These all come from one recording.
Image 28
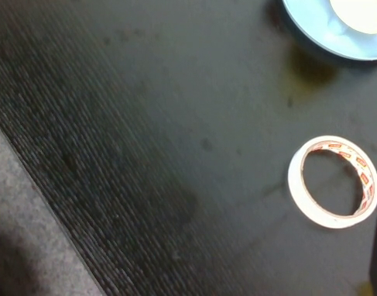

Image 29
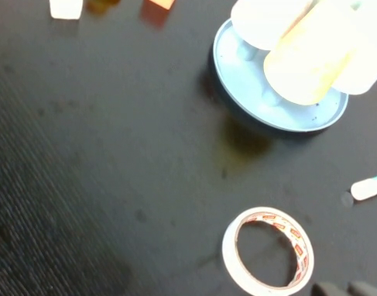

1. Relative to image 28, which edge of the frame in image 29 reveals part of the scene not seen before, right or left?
right
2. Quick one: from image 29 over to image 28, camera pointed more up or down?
down
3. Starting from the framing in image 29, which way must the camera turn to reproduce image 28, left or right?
left
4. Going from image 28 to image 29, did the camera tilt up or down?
up
